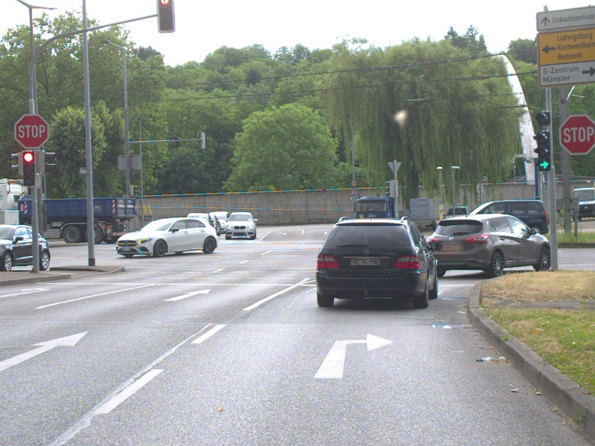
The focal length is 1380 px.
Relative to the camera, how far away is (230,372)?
41.6 feet

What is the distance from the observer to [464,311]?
22005 mm

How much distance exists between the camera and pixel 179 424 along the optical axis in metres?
9.73

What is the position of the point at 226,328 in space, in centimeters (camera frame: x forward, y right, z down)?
(1792, -92, 136)

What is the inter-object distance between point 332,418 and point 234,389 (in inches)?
73.3

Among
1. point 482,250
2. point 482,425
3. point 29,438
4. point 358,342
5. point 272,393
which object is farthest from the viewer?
point 482,250

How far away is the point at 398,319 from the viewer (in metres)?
20.0

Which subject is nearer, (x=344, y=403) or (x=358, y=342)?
(x=344, y=403)

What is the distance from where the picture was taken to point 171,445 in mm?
8873

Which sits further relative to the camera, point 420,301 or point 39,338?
point 420,301

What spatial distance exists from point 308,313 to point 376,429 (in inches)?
460

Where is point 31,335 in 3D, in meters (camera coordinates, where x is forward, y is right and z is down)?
(16.75, -3.24, 1.36)

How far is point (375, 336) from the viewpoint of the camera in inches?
666

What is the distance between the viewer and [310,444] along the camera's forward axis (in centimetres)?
884

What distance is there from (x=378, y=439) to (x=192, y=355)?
553cm

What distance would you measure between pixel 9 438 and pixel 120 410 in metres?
1.38

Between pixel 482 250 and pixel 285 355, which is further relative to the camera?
pixel 482 250

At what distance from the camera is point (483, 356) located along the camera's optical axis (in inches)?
568

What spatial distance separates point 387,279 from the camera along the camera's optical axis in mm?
21593

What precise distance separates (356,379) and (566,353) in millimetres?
1988

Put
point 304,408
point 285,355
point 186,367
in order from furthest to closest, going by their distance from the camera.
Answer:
1. point 285,355
2. point 186,367
3. point 304,408

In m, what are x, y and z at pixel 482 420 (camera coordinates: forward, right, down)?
(9.92, 1.32, 1.40)

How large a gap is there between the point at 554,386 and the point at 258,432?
3.06 metres
